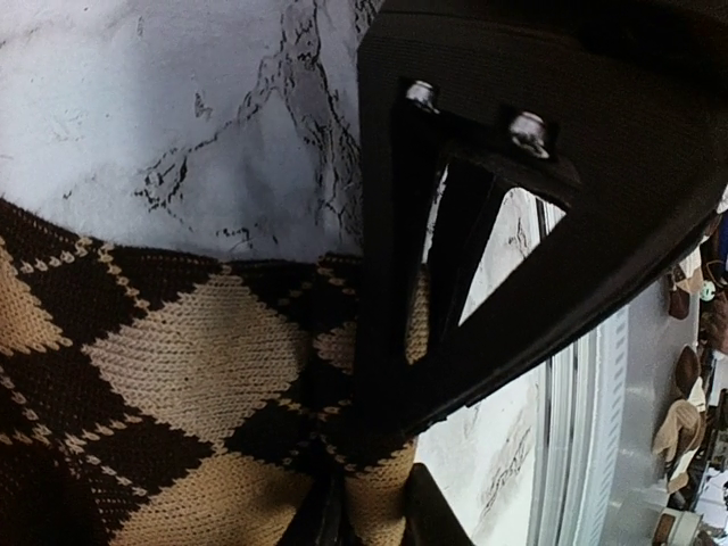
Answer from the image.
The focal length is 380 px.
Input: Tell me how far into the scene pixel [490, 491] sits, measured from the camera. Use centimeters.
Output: 13.9 centimeters.
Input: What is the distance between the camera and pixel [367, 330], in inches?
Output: 3.1 inches.
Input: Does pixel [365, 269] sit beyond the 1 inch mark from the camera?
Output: Yes.
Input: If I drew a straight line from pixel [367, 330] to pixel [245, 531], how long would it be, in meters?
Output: 0.058 meters.
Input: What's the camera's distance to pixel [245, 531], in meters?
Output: 0.075 meters.
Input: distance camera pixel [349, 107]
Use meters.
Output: 0.096 meters.
